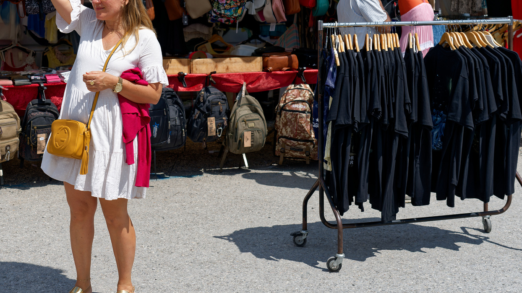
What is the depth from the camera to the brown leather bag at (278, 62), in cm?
620.3
